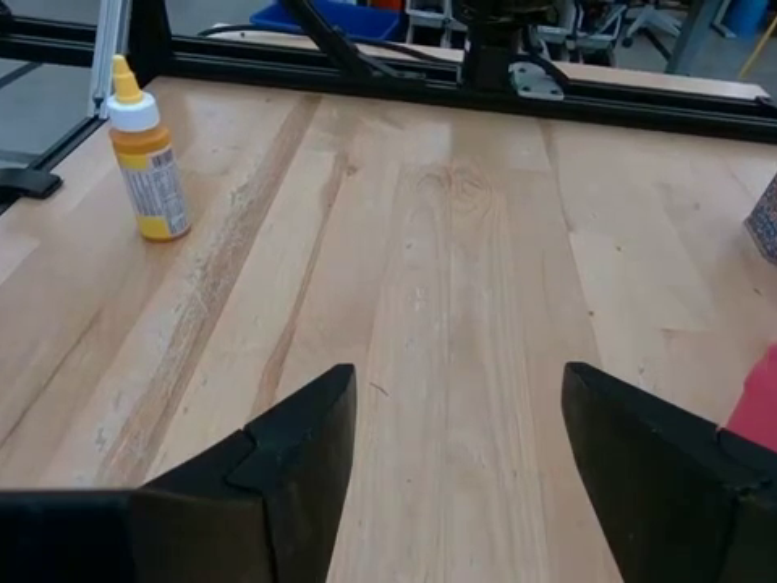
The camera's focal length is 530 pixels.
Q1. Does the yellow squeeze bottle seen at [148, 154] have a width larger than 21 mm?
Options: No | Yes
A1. Yes

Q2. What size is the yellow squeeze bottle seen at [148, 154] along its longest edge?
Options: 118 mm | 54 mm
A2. 118 mm

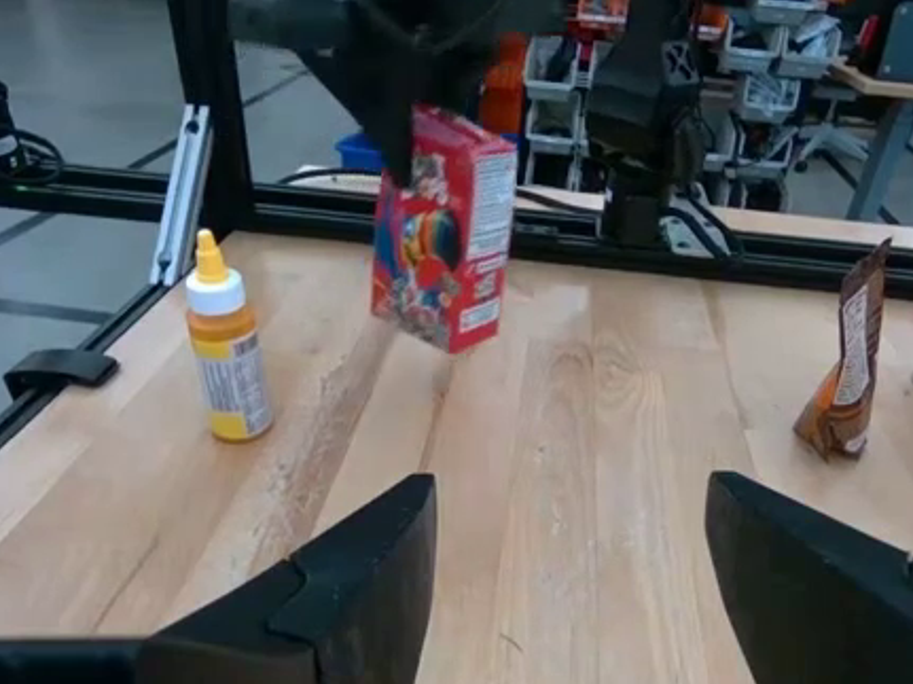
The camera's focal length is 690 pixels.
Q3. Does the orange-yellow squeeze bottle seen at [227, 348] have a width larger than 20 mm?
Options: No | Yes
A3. Yes

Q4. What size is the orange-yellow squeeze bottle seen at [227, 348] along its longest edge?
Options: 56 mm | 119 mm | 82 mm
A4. 119 mm

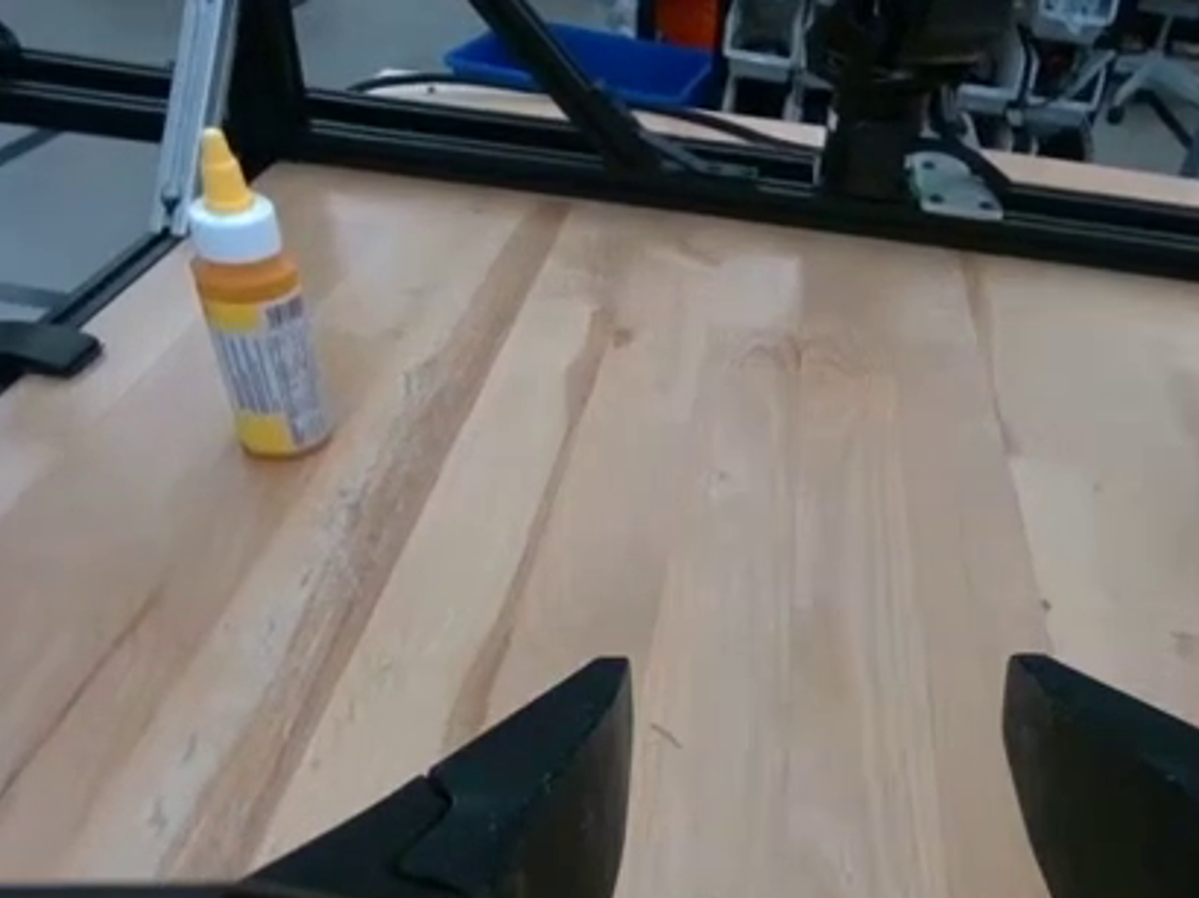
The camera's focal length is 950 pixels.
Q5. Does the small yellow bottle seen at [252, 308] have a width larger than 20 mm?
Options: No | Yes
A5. Yes

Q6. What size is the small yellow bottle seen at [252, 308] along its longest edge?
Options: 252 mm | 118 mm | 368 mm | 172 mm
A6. 118 mm

